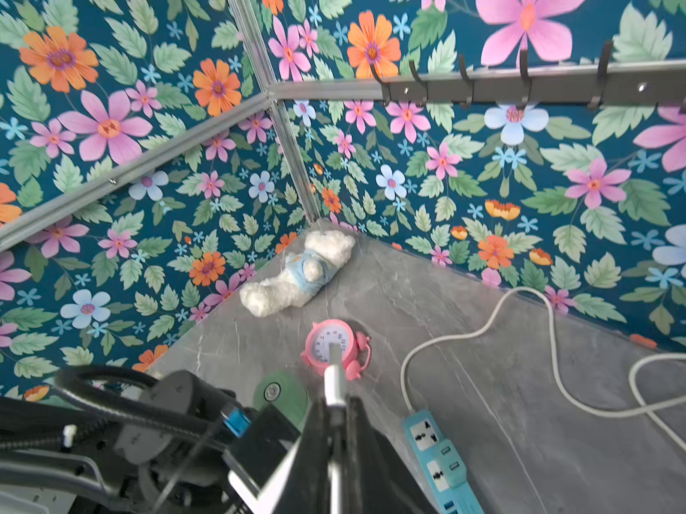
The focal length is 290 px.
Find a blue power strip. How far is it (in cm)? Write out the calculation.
Position in the image: (443, 464)
Edges: (425, 475), (460, 458)
Size in the image = √((460 - 425)² + (475 - 458)²) = 39 px
Physical size ≈ 5.6 cm
Depth = focal length × physical size / size in the image = 290 × 5.6 / 39 = 41.6 cm
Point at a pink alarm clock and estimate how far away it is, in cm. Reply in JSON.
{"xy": [331, 333], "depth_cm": 61.2}
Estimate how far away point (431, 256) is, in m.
0.723
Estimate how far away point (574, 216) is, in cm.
44.5
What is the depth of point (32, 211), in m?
0.531
